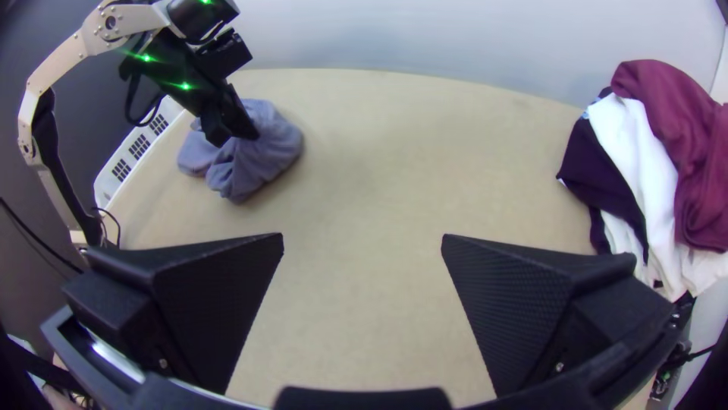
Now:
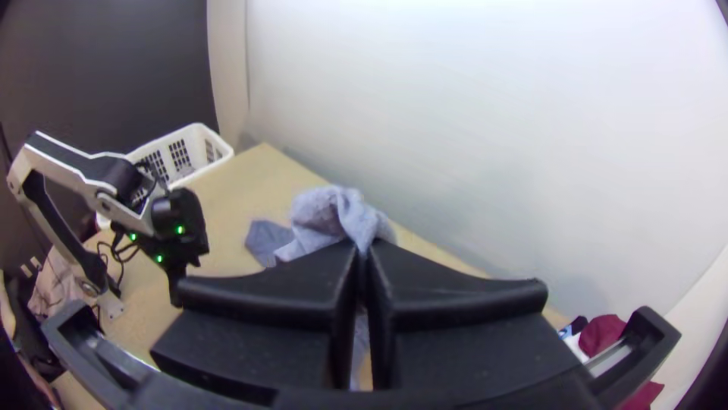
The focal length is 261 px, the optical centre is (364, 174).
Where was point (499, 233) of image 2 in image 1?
[478, 46]
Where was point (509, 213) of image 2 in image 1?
[477, 19]
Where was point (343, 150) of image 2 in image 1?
[300, 41]
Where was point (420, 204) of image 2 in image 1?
[389, 52]
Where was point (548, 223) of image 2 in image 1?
[522, 14]
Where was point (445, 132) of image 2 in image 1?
out of view
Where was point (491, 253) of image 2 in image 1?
[482, 74]
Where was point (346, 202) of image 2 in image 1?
moved
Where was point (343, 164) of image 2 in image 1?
[306, 55]
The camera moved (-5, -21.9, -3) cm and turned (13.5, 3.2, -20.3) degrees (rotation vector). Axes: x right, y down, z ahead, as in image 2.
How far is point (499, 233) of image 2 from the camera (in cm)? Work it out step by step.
Same point in image 1: (478, 46)
Lens distortion: too large to triangulate
Depth ≈ 59.9 cm
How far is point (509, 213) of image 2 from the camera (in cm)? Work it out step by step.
Same point in image 1: (477, 19)
Lens distortion: too large to triangulate
Depth ≈ 56.1 cm
